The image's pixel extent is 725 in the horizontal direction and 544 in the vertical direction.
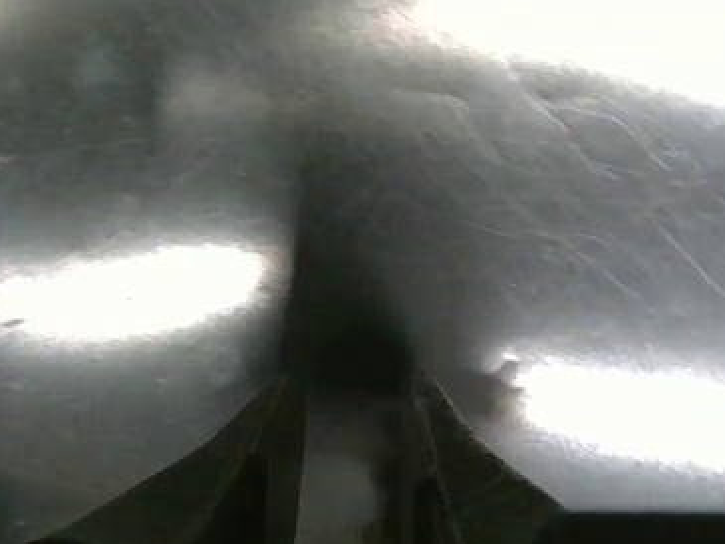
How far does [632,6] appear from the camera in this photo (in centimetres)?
13.6

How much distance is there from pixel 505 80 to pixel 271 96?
0.126 feet

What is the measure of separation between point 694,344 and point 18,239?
12.1 cm

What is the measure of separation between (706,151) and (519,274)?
3.7 cm

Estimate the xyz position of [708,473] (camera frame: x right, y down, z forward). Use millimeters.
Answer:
(65, 38, 159)

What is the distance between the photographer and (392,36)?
0.457 ft

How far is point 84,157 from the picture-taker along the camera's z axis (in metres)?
0.148

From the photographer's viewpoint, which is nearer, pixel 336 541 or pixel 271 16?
pixel 271 16

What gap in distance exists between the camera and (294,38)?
14.0cm

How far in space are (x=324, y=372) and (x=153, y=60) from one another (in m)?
0.061

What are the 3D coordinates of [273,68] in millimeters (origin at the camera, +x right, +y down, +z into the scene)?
(-14, -33, 142)

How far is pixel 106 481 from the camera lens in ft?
0.542

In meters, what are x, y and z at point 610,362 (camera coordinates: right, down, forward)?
(0.045, 0.016, 0.154)

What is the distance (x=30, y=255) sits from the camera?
0.153 m

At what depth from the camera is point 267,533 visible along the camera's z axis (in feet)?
0.379

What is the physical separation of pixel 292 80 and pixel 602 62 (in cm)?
5.0

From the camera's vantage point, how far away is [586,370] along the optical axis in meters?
0.154

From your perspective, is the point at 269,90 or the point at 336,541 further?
the point at 336,541

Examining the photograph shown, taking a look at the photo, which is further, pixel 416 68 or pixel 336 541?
pixel 336 541

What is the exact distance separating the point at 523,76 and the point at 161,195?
64 mm

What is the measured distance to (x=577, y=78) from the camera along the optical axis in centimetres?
14.0
